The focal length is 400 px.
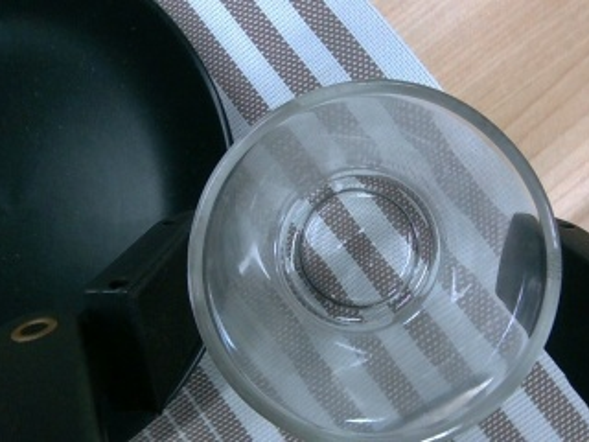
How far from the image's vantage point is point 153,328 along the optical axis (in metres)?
0.073

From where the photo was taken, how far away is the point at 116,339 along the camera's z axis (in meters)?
0.070

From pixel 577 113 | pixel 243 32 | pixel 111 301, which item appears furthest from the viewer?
pixel 243 32

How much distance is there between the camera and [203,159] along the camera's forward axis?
0.505 feet

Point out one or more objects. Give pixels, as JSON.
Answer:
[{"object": "clear glass bowl", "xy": [367, 256]}]

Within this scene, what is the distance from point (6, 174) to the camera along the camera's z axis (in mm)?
182

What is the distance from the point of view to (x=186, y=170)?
0.525ft

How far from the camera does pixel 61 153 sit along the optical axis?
178 millimetres

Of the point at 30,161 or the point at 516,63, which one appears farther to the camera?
the point at 30,161

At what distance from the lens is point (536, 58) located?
0.491 feet

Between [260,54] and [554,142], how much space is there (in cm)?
12.5

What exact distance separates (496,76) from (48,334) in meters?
0.166

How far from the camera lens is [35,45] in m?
0.177

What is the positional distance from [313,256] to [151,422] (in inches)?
4.09

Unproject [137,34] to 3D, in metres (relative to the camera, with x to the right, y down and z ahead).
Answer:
(-0.061, -0.073, 0.158)

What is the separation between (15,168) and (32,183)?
0.010 m

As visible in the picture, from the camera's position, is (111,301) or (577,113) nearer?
(111,301)

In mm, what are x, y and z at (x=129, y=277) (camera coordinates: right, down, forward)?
(-29, 10, 71)
